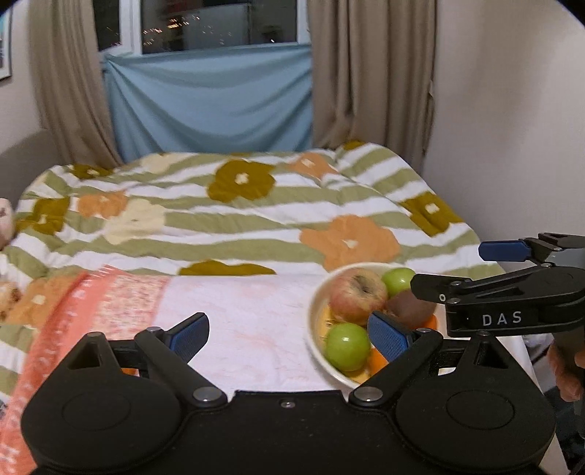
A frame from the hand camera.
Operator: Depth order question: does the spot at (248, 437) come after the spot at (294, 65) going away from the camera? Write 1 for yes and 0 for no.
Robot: 0
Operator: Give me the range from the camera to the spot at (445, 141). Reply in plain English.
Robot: About 1102 mm.
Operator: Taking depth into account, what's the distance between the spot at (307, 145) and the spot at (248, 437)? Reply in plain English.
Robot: The distance is about 1579 mm.
